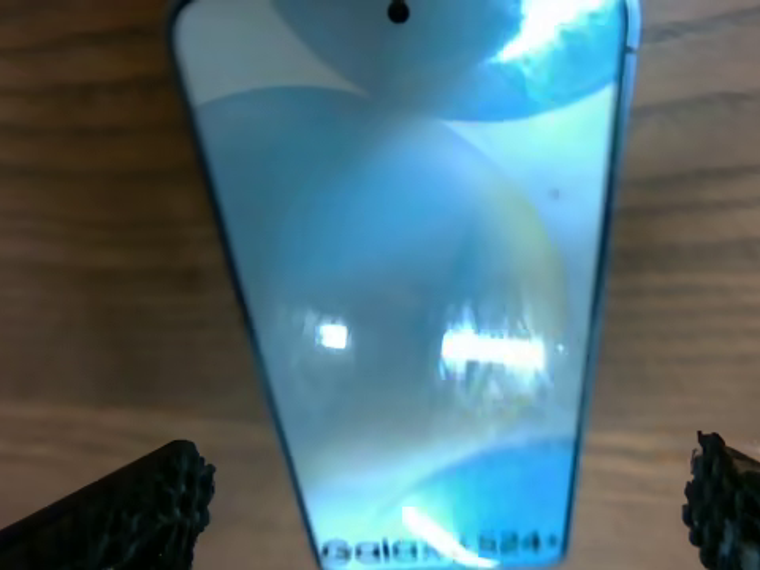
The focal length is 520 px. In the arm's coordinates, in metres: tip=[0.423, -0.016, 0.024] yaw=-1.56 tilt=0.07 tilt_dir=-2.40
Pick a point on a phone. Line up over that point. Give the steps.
Phone: pixel (409, 124)
Going straight down, the gripper lands at: (445, 381)
Offset right in the picture ≈ -0.006 m
Offset up in the picture ≈ 0.058 m
Picture right, in the arm's axes = (cos(yaw), sin(yaw)) = (cos(-1.56), sin(-1.56)) = (0.011, -1.000)
Picture up, in the arm's axes = (-sin(yaw), cos(yaw)) = (1.000, 0.011)
Move = offset right * picture right + offset up * picture up = -0.006 * (0.011, -1.000) + 0.058 * (1.000, 0.011) = (0.058, 0.007) m
New position = tip + move = (0.423, -0.016) + (0.058, 0.007) = (0.481, -0.009) m
Length of the move = sqrt(0.058^2 + 0.007^2) = 0.058 m
Lined up to begin with (within 0.02 m)? 0.058 >= 0.02, so no
